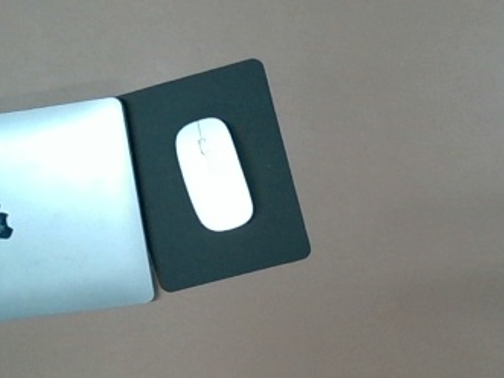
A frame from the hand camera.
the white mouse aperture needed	56 mm
